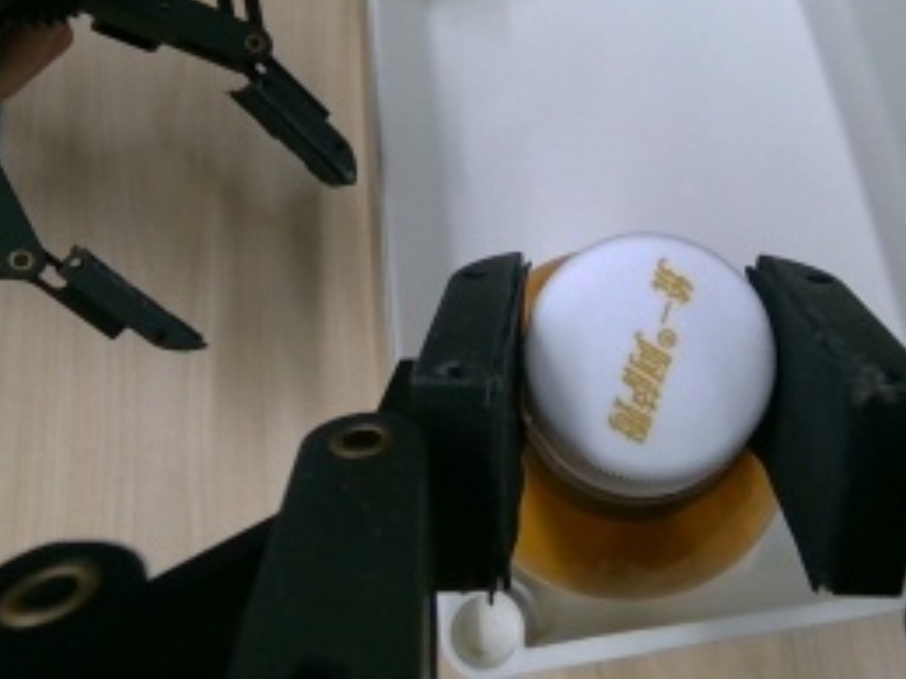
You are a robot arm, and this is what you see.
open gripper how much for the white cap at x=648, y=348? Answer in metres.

0.027 m

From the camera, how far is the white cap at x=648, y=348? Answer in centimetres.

8.4 cm

